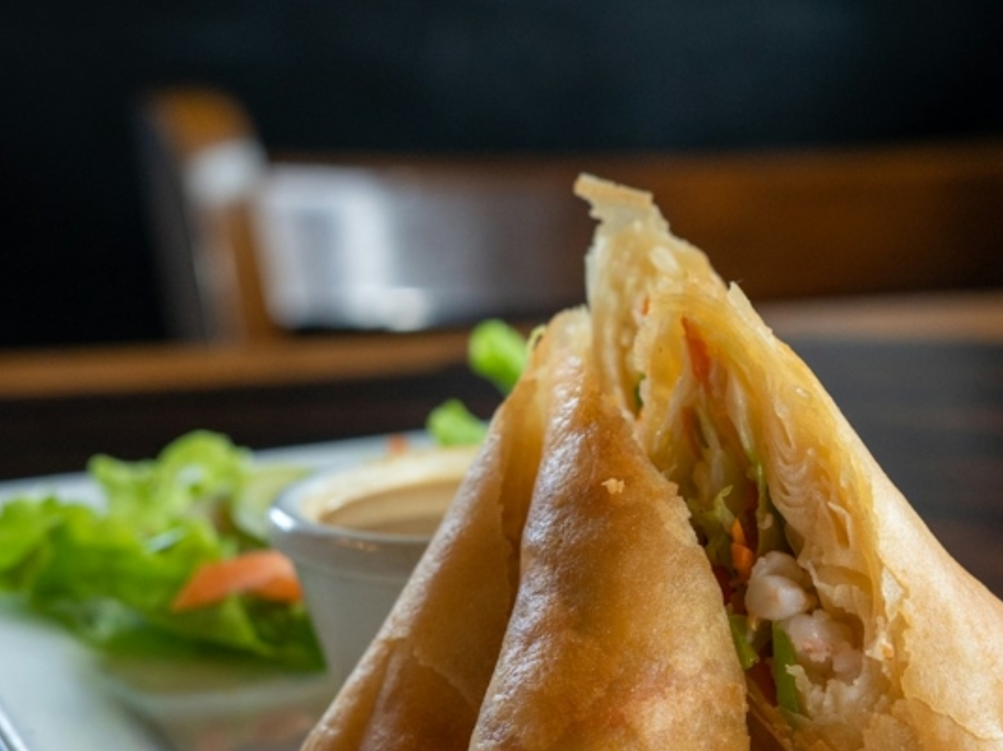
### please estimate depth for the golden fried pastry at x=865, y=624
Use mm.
roughly 521 mm

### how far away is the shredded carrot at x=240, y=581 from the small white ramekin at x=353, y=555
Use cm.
roughly 6.6 cm

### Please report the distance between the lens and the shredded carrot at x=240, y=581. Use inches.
roughly 27.1 in

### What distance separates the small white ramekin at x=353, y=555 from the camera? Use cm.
roughly 63.1 cm

